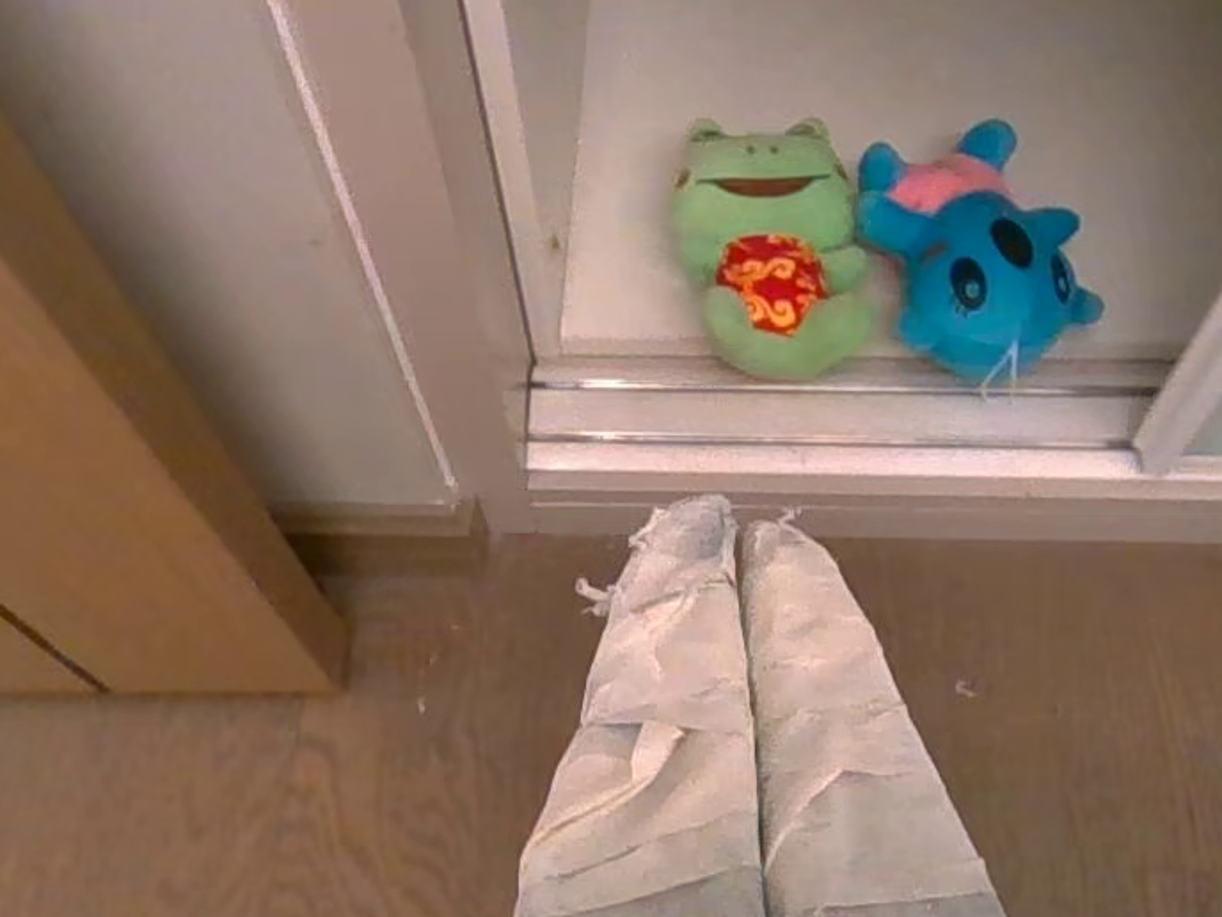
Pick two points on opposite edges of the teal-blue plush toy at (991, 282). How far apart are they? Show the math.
Actual size ≈ 15.1 cm
Edges: (942, 158), (1026, 369)
Size in pixels = √((1026 − 942)² + (369 − 158)²) = 227 px
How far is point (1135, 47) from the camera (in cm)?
88.3
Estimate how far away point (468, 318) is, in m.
0.60
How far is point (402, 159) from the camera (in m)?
0.49
